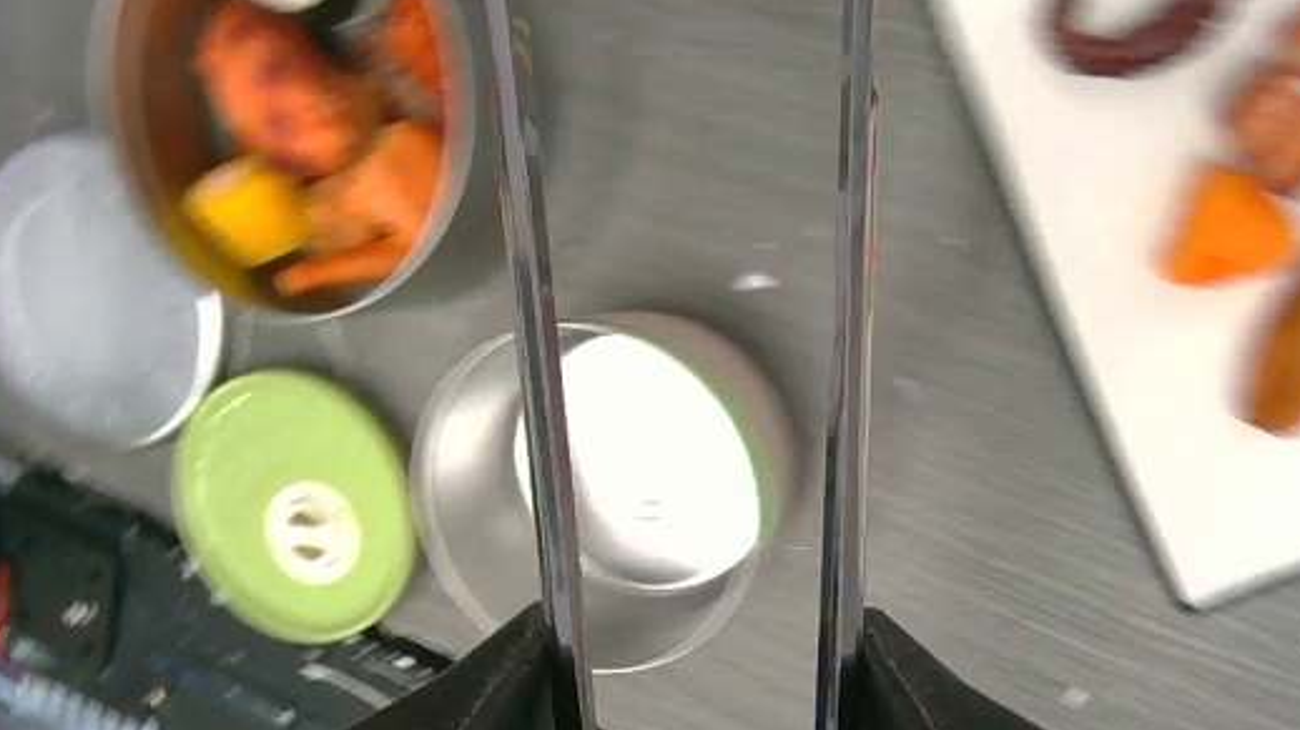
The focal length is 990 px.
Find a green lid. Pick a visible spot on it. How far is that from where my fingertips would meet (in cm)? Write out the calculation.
Where the fingertips would meet: pixel (704, 626), depth ~ 14.9 cm
Green lid: pixel (294, 523), depth ~ 40.9 cm
Forward = object depth - fingertip depth = 40.9 - 14.9 = 26.0 cm
Right of the fingertips ~ -17.5 cm
Down from the fingertips ~ -1.2 cm
Total distance = sqrt(forward**2 + right**2 + down**2) = sqrt(26.0**2 + (-17.5)**2 + (-1.2)**2) = 31.4 cm
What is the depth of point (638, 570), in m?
0.374
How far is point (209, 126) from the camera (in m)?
0.357
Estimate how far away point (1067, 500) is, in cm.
33.2
